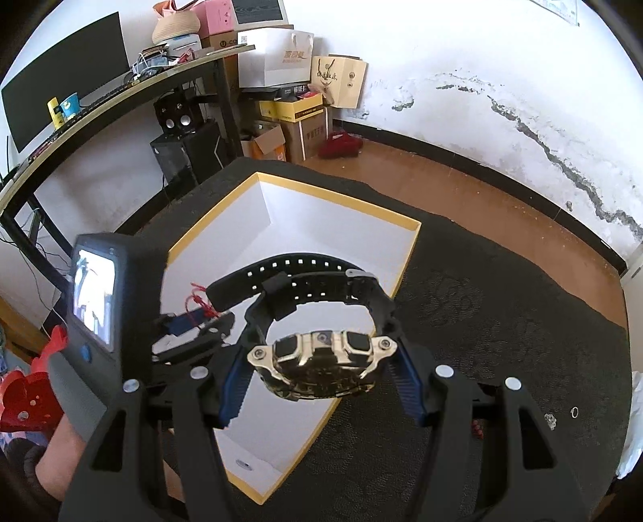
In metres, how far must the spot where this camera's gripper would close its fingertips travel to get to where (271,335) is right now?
0.186

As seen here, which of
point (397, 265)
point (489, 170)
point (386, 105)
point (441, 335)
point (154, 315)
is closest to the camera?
point (154, 315)

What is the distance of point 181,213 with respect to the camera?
18.05 inches

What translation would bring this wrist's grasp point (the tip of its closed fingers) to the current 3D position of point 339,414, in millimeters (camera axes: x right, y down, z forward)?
(17, 133, 106)

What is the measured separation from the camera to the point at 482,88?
2.771 feet

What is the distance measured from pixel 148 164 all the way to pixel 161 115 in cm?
33.6

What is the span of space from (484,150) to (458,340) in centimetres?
135.1

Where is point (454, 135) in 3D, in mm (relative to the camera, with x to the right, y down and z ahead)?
(775, -745, 1156)

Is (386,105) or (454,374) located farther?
(386,105)

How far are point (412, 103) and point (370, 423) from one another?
5.038ft

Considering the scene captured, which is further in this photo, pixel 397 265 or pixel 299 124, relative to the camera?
pixel 299 124

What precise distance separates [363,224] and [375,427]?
0.243 meters

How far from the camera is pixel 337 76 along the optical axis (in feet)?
3.711

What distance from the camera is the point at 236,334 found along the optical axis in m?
0.296

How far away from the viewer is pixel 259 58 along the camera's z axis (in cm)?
85.6

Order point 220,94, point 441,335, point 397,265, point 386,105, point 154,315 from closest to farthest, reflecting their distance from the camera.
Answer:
point 154,315 < point 441,335 < point 397,265 < point 220,94 < point 386,105

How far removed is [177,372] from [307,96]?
1334 millimetres

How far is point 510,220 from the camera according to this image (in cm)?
103.6

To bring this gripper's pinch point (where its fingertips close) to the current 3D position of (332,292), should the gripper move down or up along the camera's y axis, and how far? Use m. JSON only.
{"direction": "up", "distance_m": 0.021}

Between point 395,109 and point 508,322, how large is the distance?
1429 mm

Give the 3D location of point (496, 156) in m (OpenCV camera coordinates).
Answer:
(1.010, -0.616, 1.070)

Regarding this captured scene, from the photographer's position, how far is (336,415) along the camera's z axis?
235 mm

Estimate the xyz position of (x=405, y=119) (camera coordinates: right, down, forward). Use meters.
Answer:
(0.508, -0.880, 1.267)

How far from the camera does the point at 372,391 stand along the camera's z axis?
0.819ft

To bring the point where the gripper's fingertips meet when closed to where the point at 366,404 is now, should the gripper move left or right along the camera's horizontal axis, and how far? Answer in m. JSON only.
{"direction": "right", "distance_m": 0.048}

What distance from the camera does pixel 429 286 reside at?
0.329m
